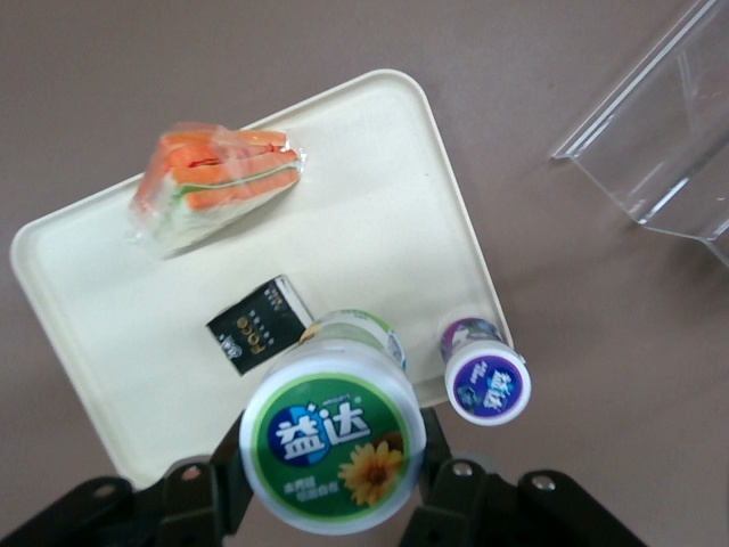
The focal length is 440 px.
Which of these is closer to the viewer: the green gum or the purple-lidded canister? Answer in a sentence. The closer one is the green gum.
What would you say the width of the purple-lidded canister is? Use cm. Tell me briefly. Around 5.2cm, I'd say.
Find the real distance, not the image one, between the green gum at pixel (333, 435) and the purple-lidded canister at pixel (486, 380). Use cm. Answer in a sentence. My estimate is 18.3cm.
